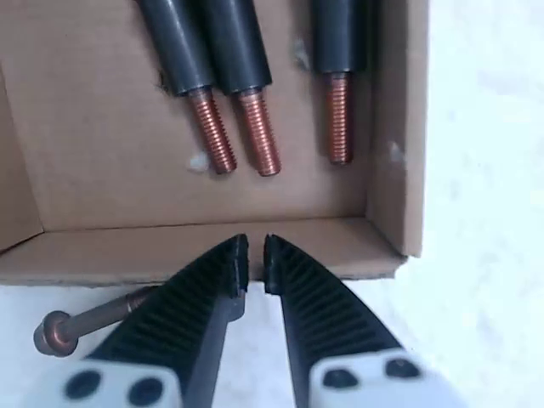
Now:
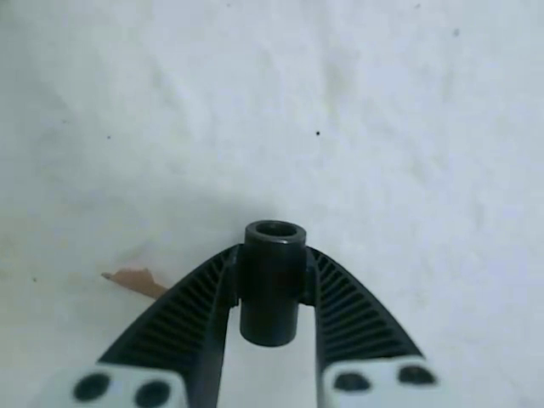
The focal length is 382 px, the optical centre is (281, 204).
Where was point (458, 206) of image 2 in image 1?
out of view
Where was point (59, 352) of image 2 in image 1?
out of view
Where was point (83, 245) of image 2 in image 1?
out of view
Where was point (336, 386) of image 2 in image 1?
on the gripper
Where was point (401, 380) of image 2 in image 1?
on the gripper
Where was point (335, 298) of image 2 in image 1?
on the gripper
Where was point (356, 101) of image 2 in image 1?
out of view
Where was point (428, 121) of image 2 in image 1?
out of view
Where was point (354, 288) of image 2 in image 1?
on the gripper
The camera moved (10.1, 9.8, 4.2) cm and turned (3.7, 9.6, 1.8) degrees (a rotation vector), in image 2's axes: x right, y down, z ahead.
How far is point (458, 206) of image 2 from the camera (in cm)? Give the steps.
In image 1: out of view, so can't triangulate
Depth by eye: about 14.2 cm
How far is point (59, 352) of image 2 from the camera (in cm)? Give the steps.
In image 1: out of view, so can't triangulate
Depth by eye: about 14.4 cm
